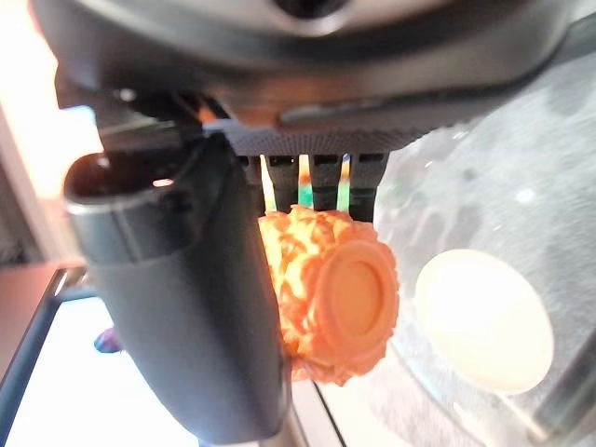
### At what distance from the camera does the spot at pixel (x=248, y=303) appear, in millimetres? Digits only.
67

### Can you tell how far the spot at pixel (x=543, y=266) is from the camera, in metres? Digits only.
0.303

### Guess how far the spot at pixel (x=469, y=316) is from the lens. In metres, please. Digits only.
0.384

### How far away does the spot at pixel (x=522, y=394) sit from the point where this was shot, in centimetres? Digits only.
34.7

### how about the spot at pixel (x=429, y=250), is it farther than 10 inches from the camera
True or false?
true

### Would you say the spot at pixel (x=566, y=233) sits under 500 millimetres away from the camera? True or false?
true

